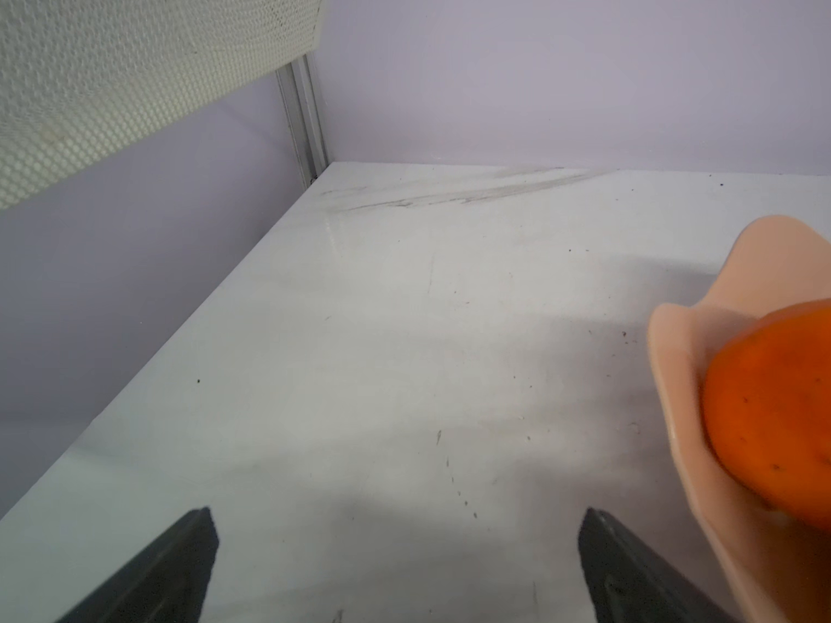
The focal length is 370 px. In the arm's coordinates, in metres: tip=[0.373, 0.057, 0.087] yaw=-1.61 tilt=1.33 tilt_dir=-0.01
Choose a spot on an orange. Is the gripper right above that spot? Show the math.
Orange: pixel (821, 409)
Where the gripper would land: (419, 618)
Offset right in the picture ~ 0.126 m
Offset up in the picture ~ 0.029 m
Picture right, in the arm's axes = (cos(yaw), sin(yaw)) = (cos(-1.61), sin(-1.61)) = (-0.039, -0.999)
Picture up, in the arm's axes = (-sin(yaw), cos(yaw)) = (0.999, -0.039)
Move = offset right * picture right + offset up * picture up = 0.126 * (-0.039, -0.999) + 0.029 * (0.999, -0.039) = (0.024, -0.127) m
Target = tip + move = (0.373, 0.057) + (0.024, -0.127) = (0.397, -0.070) m
Distance to move = sqrt(0.024**2 + (-0.127)**2) = 0.129 m
Lined up (within 0.02 m)? 0.129 >= 0.02, so no
